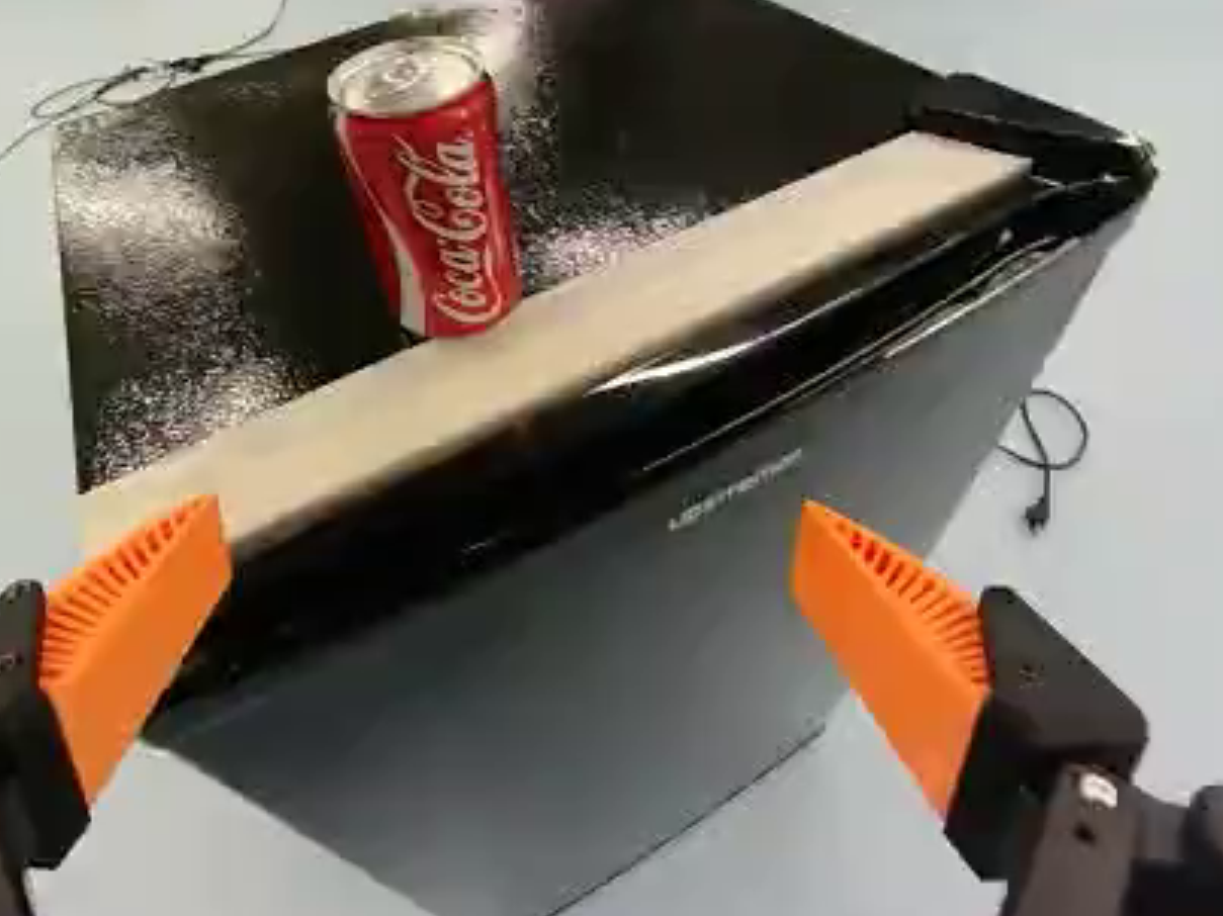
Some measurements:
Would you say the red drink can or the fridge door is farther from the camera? Given the red drink can and the fridge door, the farther one from the lens is the fridge door.
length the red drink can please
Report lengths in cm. The estimate for the length of the red drink can is 11.3 cm.
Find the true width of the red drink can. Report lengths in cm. The red drink can measures 5.3 cm across.
